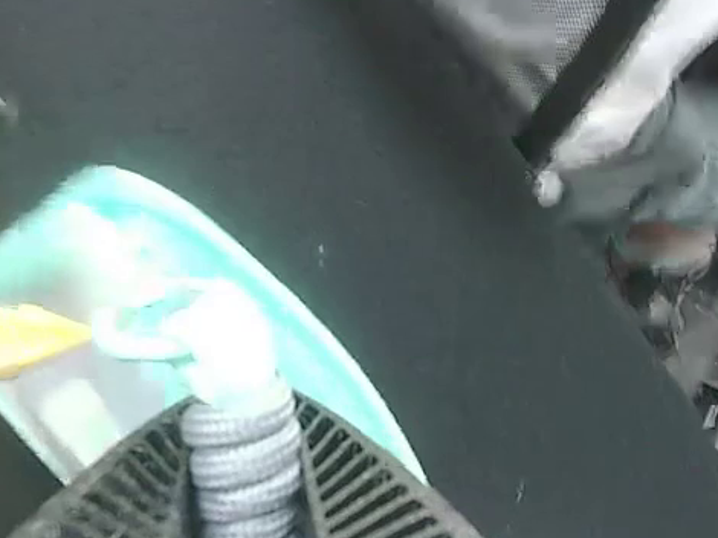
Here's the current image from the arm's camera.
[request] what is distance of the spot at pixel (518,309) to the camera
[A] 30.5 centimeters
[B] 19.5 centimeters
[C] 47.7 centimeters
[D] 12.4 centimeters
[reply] C
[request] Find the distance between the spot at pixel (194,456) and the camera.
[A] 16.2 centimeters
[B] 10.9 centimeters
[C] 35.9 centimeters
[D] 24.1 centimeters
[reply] B
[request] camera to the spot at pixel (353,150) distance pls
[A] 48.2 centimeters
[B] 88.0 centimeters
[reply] A
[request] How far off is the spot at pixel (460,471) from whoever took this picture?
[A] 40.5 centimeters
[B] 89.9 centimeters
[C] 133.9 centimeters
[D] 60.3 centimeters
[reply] A
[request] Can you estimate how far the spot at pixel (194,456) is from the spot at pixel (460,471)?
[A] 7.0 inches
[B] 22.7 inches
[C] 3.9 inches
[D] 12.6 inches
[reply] D
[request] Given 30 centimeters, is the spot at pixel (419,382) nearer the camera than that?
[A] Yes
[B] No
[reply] B
